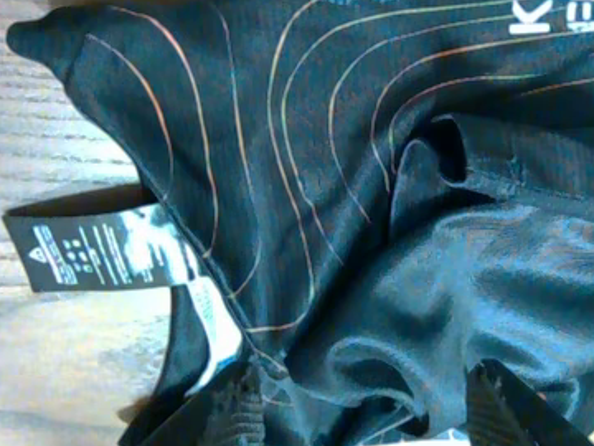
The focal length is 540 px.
hand lined up w/ the black cloth at pixel (528,164) to within 20 millimetres? Yes or no? no
How much approach distance remains between the fingertips and the black cloth at pixel (528,164)? 67 millimetres
